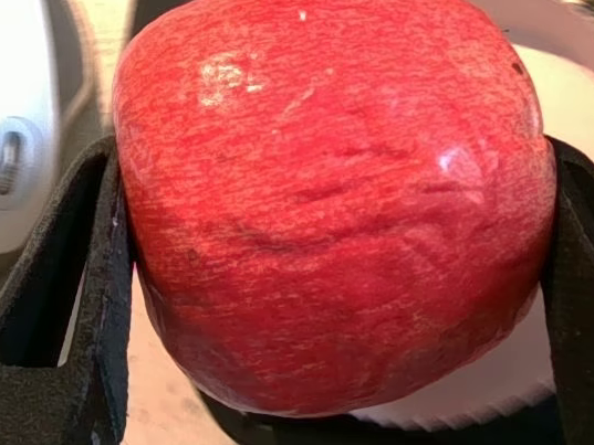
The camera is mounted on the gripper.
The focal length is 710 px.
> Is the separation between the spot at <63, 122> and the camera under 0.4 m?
yes
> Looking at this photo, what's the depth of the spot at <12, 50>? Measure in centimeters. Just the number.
23.2
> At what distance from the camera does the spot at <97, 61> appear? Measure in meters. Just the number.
0.286
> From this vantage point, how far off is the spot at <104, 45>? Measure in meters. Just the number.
0.288
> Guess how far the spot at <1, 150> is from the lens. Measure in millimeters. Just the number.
221
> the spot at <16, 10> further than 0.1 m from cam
yes
